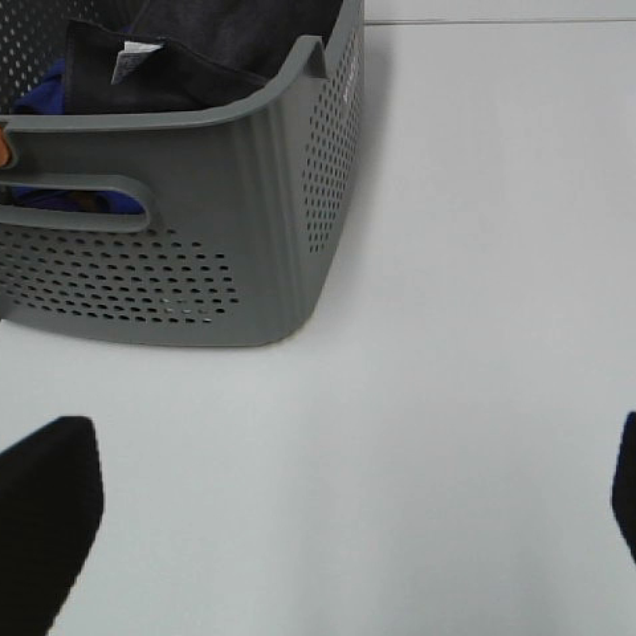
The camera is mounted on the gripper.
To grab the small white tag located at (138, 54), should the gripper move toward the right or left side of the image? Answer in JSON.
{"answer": "left"}
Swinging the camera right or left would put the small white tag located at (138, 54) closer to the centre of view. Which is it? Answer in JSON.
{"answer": "left"}
